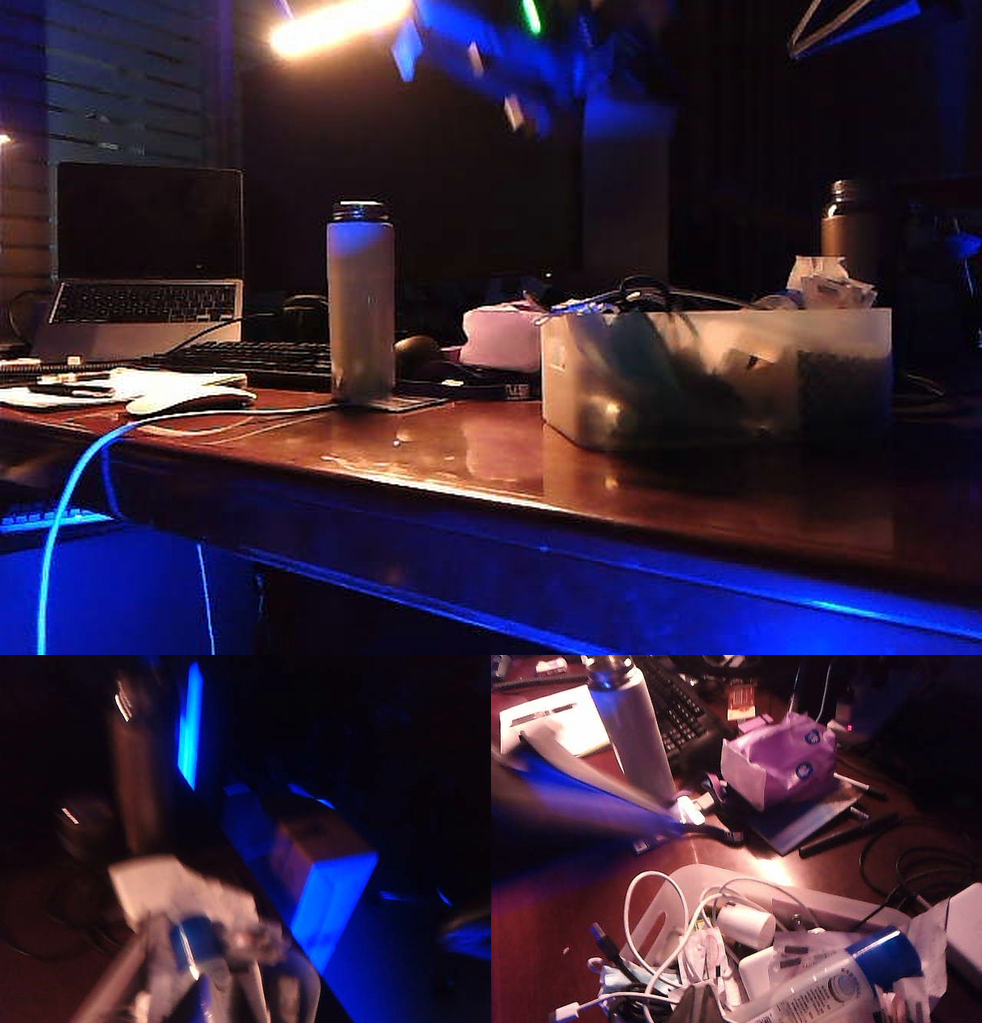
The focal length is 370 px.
**How much does the wrist need to advance for the fingertips to be even with the single pale flask at (636,729)?**
0.397m

**The translucent box at (663,898): nearer than 0.1m to the end effector's fingertips?**
no

**Sideways move to line up with the single pale flask at (636,729), please.**
left by 0.119m

